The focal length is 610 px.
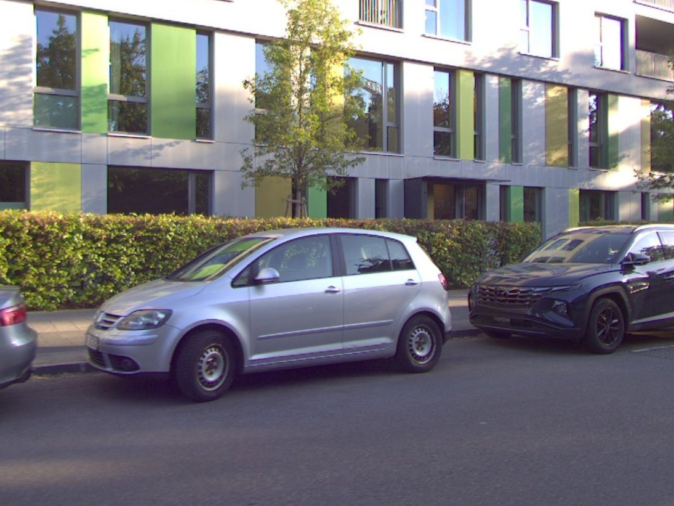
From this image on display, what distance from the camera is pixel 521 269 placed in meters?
8.74

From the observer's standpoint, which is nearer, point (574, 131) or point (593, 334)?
point (593, 334)

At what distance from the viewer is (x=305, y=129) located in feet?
44.4

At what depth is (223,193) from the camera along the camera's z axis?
1650cm

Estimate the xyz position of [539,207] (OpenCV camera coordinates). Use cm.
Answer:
(738, -165, 2382)

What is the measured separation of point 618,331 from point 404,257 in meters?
4.62

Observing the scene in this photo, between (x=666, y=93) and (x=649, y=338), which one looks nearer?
(x=649, y=338)

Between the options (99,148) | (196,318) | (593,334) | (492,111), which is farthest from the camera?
(492,111)

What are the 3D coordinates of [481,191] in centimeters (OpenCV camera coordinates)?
(494, -208, 2204)

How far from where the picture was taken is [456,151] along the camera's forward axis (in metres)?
21.3

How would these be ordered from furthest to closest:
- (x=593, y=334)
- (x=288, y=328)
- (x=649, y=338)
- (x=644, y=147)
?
(x=644, y=147) → (x=649, y=338) → (x=593, y=334) → (x=288, y=328)

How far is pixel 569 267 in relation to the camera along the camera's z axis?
334 inches

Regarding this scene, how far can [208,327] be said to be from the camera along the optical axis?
5785mm

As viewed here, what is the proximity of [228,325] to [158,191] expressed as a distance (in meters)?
46.4

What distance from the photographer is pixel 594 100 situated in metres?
25.8

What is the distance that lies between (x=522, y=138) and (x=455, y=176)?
11.4 ft

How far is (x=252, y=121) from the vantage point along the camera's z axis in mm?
14969

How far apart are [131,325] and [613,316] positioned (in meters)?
6.28

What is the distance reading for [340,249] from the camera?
26.6ft

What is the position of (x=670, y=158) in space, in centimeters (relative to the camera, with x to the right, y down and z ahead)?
(1281, -358, 2563)

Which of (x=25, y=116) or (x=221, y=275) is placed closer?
(x=221, y=275)

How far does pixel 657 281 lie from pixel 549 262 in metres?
1.65

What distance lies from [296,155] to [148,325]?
10.0 m
